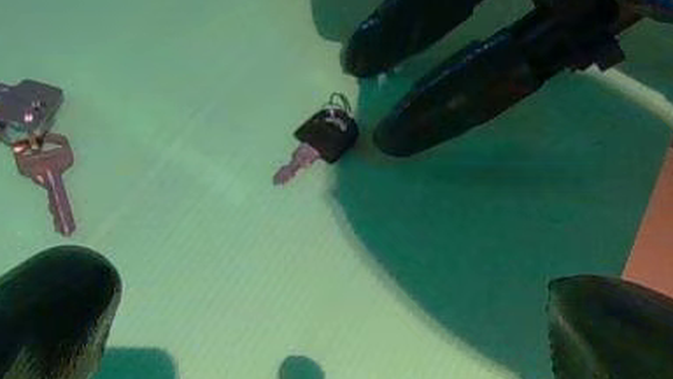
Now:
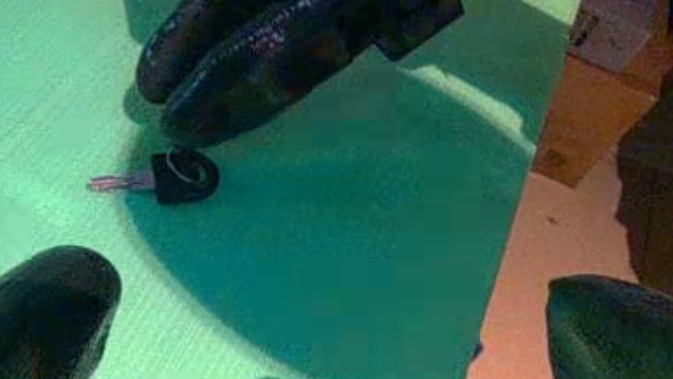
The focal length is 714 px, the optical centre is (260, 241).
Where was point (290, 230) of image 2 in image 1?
[439, 209]
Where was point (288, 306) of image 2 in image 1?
[437, 278]
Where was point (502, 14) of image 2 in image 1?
hidden
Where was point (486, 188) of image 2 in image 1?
[627, 173]
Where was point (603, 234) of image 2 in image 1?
out of view
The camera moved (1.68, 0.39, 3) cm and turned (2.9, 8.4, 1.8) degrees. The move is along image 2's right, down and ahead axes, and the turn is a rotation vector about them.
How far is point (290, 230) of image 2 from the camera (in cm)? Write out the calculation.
Match in image 1: (439, 209)
Lens distortion: small
Without the rotation = (439, 209) rotated by (-2.9, -8.4, -1.8) degrees = (330, 242)
Disparity in x = 330 - 290 = 40 px
Pixels from centre = 330 - 260 = 70 px
Depth = (focal length × move right - pixels from centre × move ahead) / disparity = (714 × 1.68 - 70 × 3) / 40 = (1199.52 - 210) / 40 = 989.52 / 40 = 24.7 cm
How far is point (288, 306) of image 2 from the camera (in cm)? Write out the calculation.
Match in image 1: (437, 278)
Lens distortion: small
Without the rotation = (437, 278) rotated by (-2.9, -8.4, -1.8) degrees = (331, 309)
Disparity in x = 331 - 288 = 43 px
Pixels from centre = 331 - 260 = 71 px
Depth = (focal length × move right - pixels from centre × move ahead) / disparity = (714 × 1.68 - 71 × 3) / 43 = (1199.52 - 213) / 43 = 986.52 / 43 = 22.9 cm
